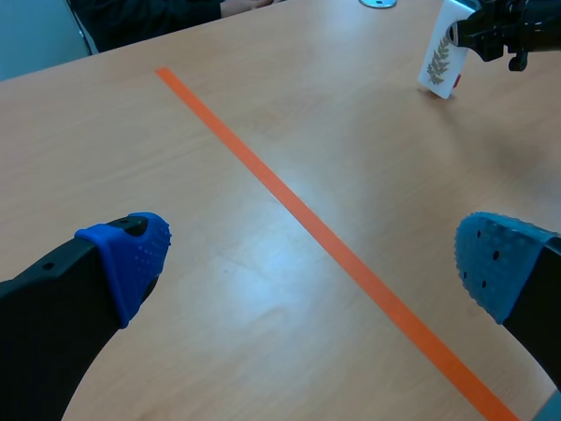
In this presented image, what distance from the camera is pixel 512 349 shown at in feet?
1.00

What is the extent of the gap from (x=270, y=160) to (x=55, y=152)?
25.4cm

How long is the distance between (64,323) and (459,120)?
528 mm

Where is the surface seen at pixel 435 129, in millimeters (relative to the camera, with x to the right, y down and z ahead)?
(203, -106, 479)

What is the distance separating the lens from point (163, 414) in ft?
0.88

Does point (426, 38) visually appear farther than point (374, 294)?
Yes

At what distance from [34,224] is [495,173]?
0.51 metres

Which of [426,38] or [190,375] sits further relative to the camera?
[426,38]

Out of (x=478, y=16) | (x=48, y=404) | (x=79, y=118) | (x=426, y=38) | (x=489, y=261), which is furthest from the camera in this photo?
(x=426, y=38)

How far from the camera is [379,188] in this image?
412mm

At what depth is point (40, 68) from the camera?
3.067 ft

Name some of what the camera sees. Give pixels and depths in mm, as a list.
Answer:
- upright white leaf card [439,57]: 486 mm

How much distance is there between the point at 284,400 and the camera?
27.6 centimetres

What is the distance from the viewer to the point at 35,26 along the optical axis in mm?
880

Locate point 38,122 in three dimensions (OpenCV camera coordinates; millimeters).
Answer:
(-306, -112, 464)

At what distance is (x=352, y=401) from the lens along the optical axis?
0.28m

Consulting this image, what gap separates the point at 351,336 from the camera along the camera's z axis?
307 millimetres

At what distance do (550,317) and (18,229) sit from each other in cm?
42.9
